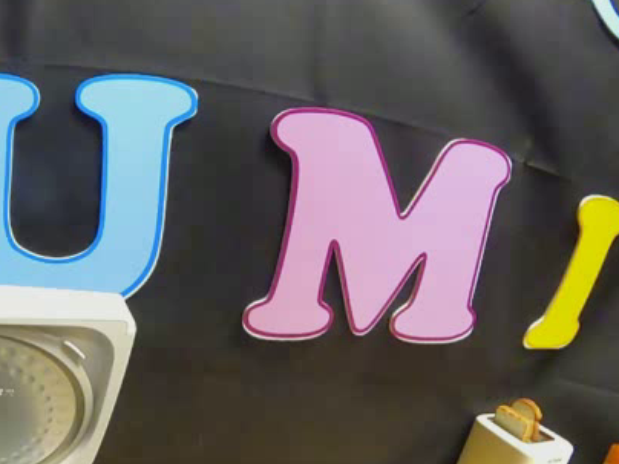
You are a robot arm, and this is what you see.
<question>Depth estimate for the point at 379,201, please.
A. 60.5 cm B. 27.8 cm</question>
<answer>A.</answer>
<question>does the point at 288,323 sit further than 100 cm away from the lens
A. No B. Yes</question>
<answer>A.</answer>
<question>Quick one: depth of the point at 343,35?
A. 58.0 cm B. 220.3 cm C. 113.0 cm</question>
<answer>A.</answer>
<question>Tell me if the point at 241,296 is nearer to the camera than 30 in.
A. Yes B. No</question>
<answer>A.</answer>
